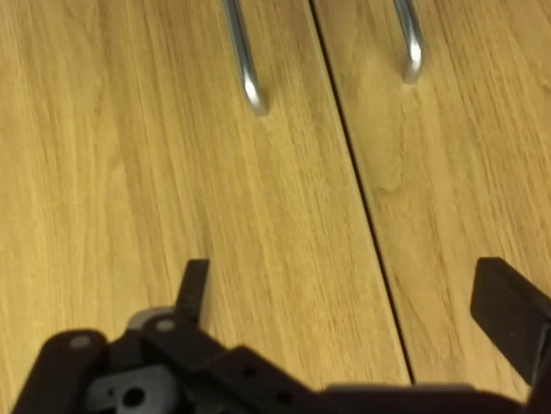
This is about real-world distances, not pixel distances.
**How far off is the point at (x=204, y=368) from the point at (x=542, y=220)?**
It's about 7.9 inches.

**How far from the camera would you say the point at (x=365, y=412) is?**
Close to 3.5 inches.

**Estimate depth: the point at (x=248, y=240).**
That's 9.8 inches.

